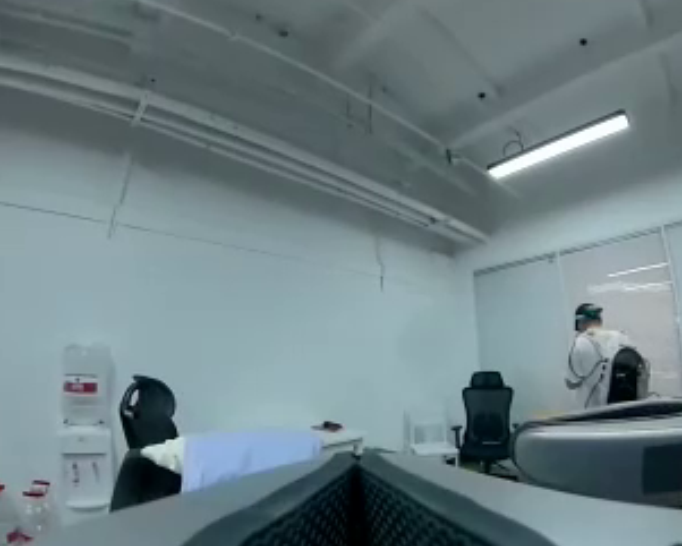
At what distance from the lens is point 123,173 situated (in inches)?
81.41

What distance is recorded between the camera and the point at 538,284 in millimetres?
3305

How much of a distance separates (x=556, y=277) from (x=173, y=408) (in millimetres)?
3503

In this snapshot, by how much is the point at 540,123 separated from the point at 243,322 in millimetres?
3353

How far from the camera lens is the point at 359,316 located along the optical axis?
306.9 centimetres

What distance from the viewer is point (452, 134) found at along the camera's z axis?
126.32 inches

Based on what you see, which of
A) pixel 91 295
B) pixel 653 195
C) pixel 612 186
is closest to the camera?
pixel 91 295

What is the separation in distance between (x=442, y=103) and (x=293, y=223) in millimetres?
1871

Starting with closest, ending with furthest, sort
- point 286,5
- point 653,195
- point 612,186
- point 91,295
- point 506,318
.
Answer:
point 91,295 < point 286,5 < point 653,195 < point 612,186 < point 506,318

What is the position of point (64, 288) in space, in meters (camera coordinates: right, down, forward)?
(-1.626, 0.078, 1.704)

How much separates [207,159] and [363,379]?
7.334 ft

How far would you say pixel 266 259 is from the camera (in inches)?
103.48

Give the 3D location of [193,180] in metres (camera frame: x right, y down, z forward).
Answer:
(-1.086, -0.693, 2.388)

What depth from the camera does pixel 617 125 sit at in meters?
1.905

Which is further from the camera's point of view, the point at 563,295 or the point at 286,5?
the point at 563,295

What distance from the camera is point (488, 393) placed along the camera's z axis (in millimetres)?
2961

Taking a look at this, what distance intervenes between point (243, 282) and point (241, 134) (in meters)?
1.031

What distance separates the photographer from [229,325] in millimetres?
2322

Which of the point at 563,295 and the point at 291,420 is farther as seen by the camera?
the point at 563,295

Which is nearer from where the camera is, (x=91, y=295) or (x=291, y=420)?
(x=91, y=295)

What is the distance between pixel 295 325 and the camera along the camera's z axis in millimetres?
2650

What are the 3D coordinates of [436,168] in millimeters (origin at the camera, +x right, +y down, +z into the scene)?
(935, -1038, 3245)

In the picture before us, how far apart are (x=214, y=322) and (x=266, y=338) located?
0.408 meters
